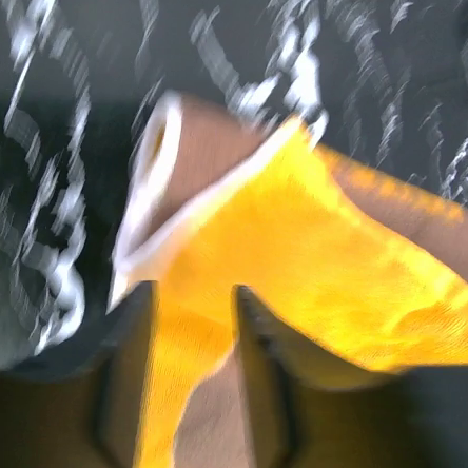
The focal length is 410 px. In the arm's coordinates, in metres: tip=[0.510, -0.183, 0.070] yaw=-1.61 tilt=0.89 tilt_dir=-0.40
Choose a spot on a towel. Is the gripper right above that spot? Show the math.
Towel: at (356, 293)
Spot straight below the gripper: (162, 283)
Offset right in the image ~ 0.096 m
Offset up in the image ~ -0.007 m
Image right, in the arm's axes = (cos(yaw), sin(yaw)) = (cos(-1.61), sin(-1.61)) = (-0.039, -0.999)
Image up, in the arm's axes = (-sin(yaw), cos(yaw)) = (0.999, -0.039)
Move = offset right * image right + offset up * image up = 0.096 * (-0.039, -0.999) + (-0.007) * (0.999, -0.039) = (-0.011, -0.096) m
Target = tip + move = (0.510, -0.183) + (-0.011, -0.096) = (0.499, -0.279) m
Distance to move = sqrt((-0.011)**2 + (-0.096)**2) = 0.097 m
Lined up (within 0.02 m)? 0.097 >= 0.02, so no
